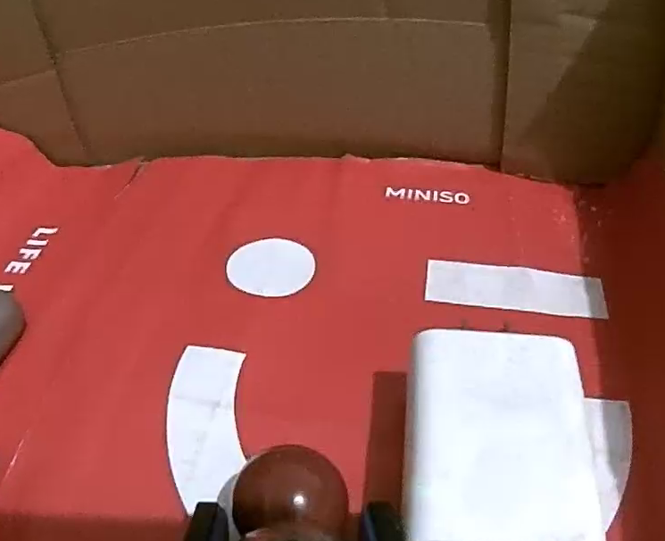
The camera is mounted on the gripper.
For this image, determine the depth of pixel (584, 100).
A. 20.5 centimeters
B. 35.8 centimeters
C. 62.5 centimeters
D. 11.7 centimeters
A. 20.5 centimeters
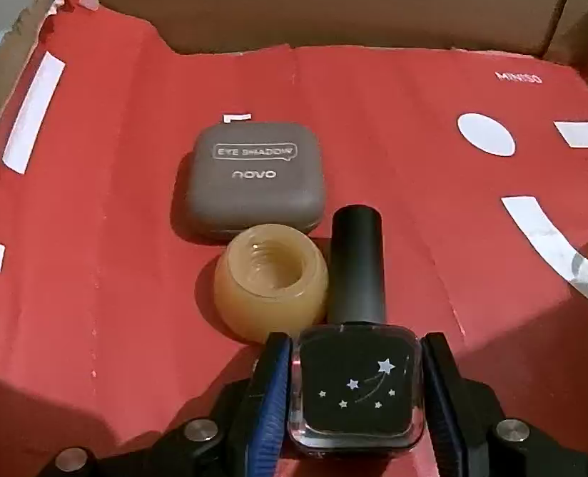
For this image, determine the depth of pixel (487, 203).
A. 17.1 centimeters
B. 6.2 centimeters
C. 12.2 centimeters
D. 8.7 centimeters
A. 17.1 centimeters
